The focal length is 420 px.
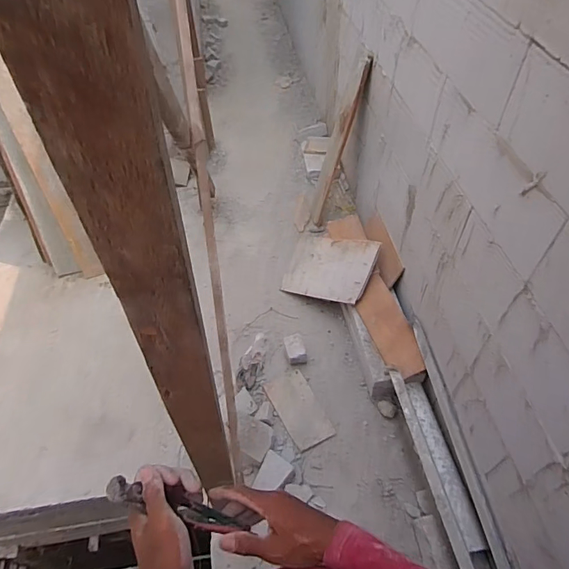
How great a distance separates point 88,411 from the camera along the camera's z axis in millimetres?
1773

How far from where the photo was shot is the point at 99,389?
5.970 ft

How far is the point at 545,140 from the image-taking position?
0.846m

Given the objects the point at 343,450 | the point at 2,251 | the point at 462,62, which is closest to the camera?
the point at 462,62

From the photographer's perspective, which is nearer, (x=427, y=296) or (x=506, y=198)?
(x=506, y=198)

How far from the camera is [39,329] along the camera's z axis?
6.505 feet

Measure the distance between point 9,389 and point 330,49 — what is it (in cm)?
239.7

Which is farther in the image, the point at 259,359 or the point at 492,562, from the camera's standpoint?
the point at 259,359

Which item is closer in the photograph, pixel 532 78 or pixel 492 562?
pixel 532 78

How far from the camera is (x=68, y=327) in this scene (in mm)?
1981

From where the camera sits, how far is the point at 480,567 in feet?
4.120

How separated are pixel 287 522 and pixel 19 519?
1.552m

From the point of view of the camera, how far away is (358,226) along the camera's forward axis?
6.707ft

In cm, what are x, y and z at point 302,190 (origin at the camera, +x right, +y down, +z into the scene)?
(11.0, -56.4, 253.6)

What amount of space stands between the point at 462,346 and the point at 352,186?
1.363 meters

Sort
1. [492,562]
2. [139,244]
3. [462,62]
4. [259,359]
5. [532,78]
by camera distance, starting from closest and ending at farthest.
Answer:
[139,244] < [532,78] < [462,62] < [492,562] < [259,359]

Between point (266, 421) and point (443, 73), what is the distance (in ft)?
4.318

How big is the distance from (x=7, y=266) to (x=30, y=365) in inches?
27.23

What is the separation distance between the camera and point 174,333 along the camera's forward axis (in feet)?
1.460

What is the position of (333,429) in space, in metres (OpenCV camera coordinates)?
(0.188, 0.556, 1.627)

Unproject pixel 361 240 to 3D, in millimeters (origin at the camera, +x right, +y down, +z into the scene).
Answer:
(339, -195, 1873)

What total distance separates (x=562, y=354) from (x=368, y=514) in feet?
2.942

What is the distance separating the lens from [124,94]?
24.2 cm
